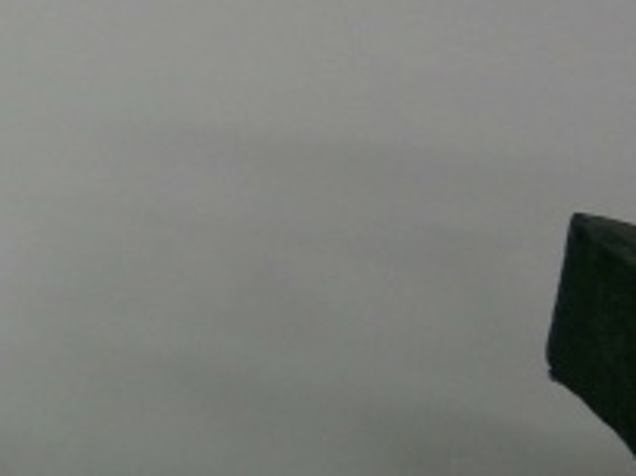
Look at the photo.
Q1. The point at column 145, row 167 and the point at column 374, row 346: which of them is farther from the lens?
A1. the point at column 145, row 167

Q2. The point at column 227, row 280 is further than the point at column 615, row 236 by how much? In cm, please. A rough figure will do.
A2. roughly 6 centimetres

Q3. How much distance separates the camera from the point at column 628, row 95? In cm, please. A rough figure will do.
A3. roughly 19 centimetres

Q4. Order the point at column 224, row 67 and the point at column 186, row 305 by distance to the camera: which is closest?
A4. the point at column 186, row 305

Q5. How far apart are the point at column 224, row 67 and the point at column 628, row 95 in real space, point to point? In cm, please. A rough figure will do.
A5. roughly 11 centimetres

